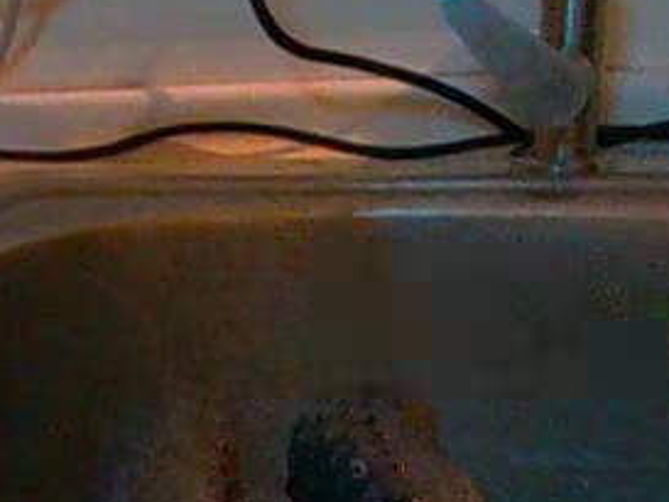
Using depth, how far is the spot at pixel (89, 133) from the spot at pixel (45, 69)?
Around 1.8 inches.
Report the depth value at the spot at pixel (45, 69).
Around 21.8 inches.
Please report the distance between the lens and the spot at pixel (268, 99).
Around 21.0 inches.
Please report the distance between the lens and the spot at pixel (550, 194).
Around 17.5 inches.
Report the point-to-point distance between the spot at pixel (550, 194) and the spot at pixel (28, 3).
Around 12.0 inches.
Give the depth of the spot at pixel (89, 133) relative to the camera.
Around 21.5 inches.
